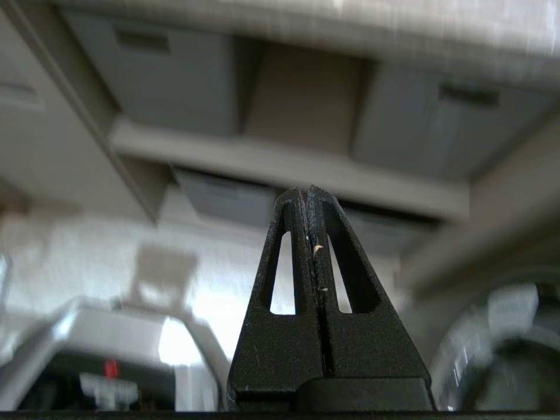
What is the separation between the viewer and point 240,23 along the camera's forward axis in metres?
0.368

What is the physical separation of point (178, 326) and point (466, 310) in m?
0.567

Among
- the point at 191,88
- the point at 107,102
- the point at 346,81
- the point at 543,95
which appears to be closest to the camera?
the point at 543,95

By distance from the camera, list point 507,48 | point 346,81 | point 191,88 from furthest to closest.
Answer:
point 346,81
point 191,88
point 507,48

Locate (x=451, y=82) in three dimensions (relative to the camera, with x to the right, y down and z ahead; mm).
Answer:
(224, -167, 499)

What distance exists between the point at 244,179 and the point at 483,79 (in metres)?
0.521

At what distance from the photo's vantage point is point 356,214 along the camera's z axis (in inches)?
33.56

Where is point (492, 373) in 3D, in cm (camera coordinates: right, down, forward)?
(32.1, 24.7, 57.6)

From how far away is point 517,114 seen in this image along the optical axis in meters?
0.530

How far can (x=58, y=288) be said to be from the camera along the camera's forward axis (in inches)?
42.62

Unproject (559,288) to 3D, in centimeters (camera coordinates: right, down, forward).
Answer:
(35.2, 9.9, 48.1)

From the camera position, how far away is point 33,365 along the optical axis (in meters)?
0.773

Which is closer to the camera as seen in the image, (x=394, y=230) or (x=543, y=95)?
(x=543, y=95)

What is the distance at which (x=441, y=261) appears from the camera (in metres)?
0.840

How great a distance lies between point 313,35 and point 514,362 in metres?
0.512

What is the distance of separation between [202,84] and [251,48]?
153 mm

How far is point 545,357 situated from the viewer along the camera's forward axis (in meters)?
0.479

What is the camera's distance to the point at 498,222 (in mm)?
638

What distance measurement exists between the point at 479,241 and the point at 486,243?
0.041ft

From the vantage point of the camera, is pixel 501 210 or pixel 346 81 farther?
pixel 346 81

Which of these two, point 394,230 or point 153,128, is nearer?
point 153,128

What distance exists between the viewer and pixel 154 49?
54.0 centimetres

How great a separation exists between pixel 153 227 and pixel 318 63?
68.4 centimetres
